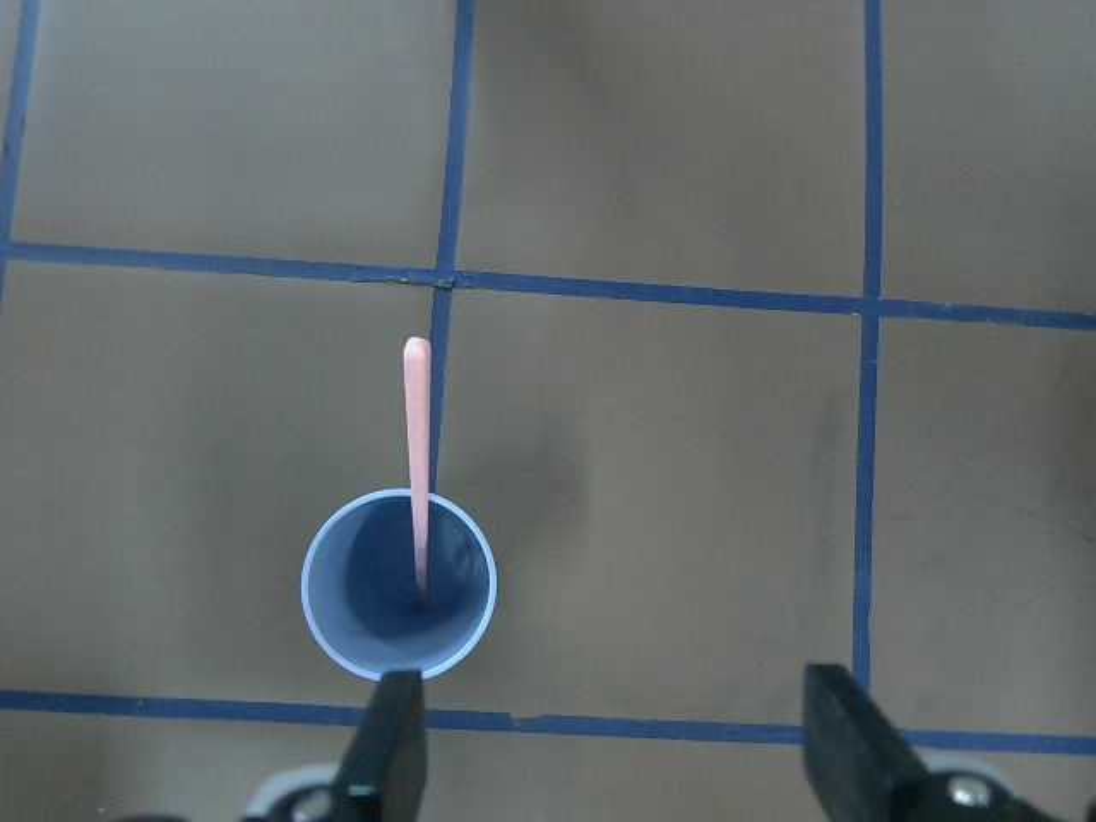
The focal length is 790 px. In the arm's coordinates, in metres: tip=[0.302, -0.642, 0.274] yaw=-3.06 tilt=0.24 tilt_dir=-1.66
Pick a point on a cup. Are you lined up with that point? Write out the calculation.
Cup: at (398, 591)
Where the gripper would land: (556, 592)
Error right in the image: about -0.085 m
Error up in the image: about 0.003 m
Image right, in the arm's axes = (cos(yaw), sin(yaw)) = (cos(-3.06), sin(-3.06)) = (-0.997, -0.082)
Image up, in the arm's axes = (-sin(yaw), cos(yaw)) = (0.082, -0.997)
Move = error right * image right + error up * image up = -0.085 * (-0.997, -0.082) + 0.003 * (0.082, -0.997) = (0.085, 0.004) m
Target = tip + move = (0.302, -0.642) + (0.085, 0.004) = (0.387, -0.638) m
Length of the move = sqrt(0.085^2 + 0.004^2) = 0.085 m
Lined up (within 0.02 m)? 0.085 >= 0.02, so no
